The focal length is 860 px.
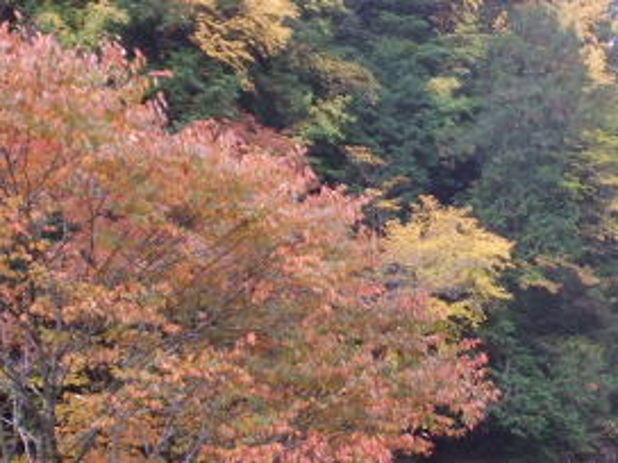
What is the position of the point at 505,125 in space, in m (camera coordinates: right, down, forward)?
(3.29, -1.77, 14.11)

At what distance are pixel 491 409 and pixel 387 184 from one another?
3738mm

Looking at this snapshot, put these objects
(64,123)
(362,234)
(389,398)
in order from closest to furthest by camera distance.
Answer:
(64,123), (389,398), (362,234)

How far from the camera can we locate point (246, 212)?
5563mm

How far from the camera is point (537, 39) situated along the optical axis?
1541cm

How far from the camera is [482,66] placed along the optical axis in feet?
51.0

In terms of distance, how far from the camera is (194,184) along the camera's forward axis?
544cm

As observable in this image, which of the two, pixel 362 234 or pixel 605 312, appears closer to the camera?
pixel 362 234

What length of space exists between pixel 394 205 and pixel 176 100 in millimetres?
3395

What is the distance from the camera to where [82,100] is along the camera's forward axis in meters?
4.91

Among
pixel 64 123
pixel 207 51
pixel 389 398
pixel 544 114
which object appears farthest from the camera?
pixel 544 114

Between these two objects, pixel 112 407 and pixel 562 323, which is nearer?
pixel 112 407

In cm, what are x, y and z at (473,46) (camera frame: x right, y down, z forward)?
(307, -344, 1576)

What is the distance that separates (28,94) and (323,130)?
8.16 metres

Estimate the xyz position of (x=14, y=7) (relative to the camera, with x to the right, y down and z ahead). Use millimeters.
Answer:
(-3572, -2773, 11553)

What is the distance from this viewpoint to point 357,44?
15815 millimetres

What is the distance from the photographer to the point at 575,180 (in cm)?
1407

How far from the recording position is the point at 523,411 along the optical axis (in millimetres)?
12740

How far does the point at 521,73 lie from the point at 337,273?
10.1 meters

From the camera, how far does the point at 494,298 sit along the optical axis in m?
12.7

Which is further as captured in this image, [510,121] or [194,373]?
[510,121]

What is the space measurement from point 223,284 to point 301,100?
7.26m

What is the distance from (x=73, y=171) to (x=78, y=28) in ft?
21.5
